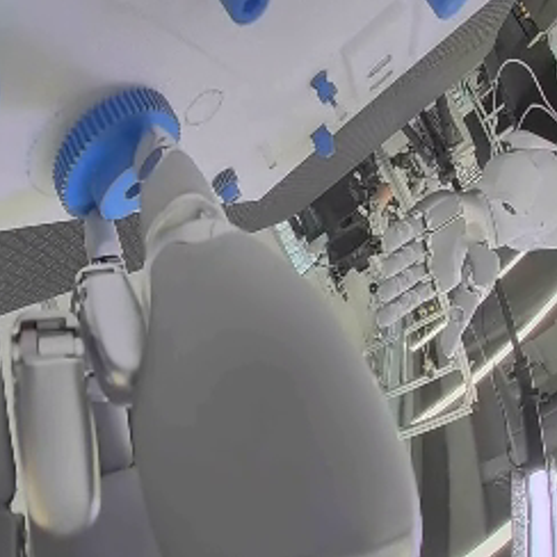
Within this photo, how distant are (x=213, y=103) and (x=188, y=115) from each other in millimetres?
16

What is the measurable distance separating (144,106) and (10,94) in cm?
5.3

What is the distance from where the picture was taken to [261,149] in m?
0.266

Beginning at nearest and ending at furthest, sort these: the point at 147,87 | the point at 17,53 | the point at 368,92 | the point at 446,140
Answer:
1. the point at 17,53
2. the point at 147,87
3. the point at 368,92
4. the point at 446,140

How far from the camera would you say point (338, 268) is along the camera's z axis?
236.9cm

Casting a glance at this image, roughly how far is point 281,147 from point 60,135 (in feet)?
0.734

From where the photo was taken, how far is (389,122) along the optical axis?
52.5cm

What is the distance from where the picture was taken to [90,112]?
9.7 cm

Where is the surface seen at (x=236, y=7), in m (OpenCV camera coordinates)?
(-0.008, -0.058, 0.071)

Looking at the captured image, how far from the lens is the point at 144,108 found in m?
0.107

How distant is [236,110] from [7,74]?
0.136 metres

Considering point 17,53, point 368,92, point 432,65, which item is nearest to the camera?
point 17,53

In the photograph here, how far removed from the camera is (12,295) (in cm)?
17.6

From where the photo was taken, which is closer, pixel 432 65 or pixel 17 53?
pixel 17 53

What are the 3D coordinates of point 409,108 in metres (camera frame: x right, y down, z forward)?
(0.251, -0.241, 0.527)

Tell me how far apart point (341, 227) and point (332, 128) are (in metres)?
1.834

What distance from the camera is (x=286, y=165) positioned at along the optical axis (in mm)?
363

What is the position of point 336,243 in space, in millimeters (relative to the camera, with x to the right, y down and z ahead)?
(419, -198, 2234)

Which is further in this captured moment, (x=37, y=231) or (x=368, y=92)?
(x=368, y=92)

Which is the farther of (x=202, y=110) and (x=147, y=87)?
(x=202, y=110)

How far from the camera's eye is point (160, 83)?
116 mm

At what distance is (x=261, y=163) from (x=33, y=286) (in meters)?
0.227

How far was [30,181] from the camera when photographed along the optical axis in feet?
0.336
